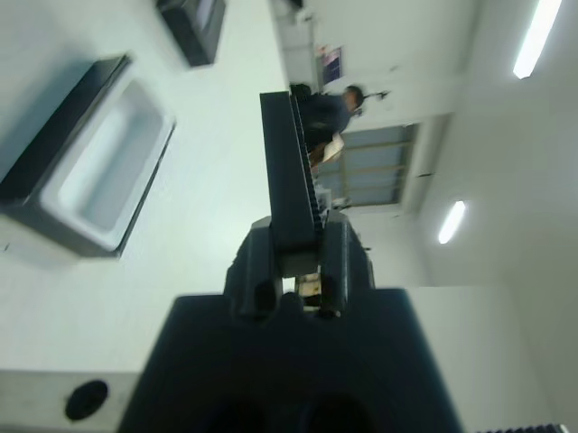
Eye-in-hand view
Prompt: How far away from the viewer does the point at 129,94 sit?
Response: 16.5 centimeters

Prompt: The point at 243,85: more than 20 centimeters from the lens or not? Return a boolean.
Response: true

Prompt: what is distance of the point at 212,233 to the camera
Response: 29.0 centimeters

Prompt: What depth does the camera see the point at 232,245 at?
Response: 33.9 centimeters

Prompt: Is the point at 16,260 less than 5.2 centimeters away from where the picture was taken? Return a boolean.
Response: false

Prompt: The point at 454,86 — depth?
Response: 416.3 centimeters

